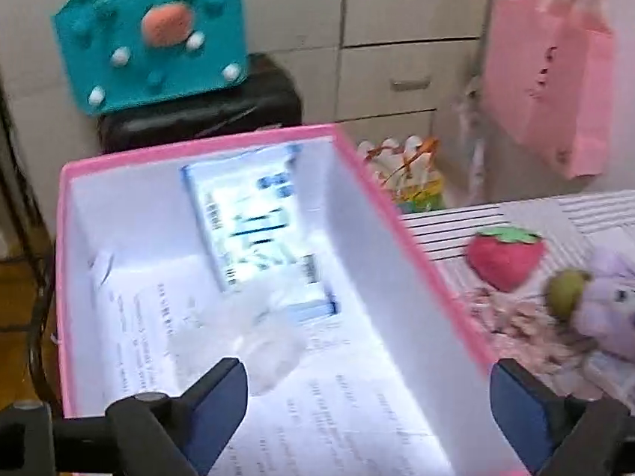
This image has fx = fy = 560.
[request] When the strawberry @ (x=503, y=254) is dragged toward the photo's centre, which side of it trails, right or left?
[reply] Right
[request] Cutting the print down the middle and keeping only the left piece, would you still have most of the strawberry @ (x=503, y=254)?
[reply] No
